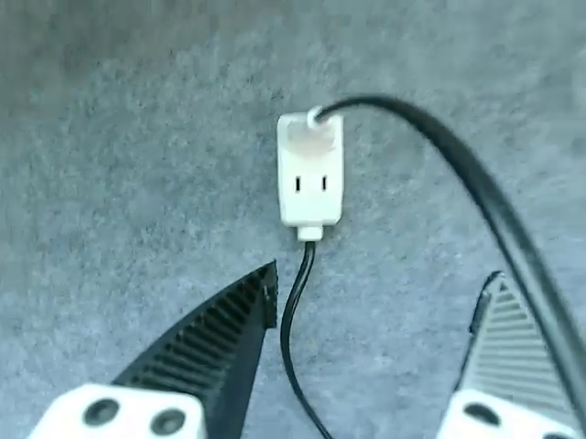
Out of the white socket located at x=310, y=175 and pixel x=222, y=101, which is closer in?
the white socket located at x=310, y=175

depth from camera for pixel x=297, y=413
21.3cm

depth from camera for pixel x=35, y=326
24.7cm

I'm checking: pixel x=262, y=26 further than 13cm from the camera?
yes

What depth does the camera see pixel x=496, y=94 at?
18.0cm

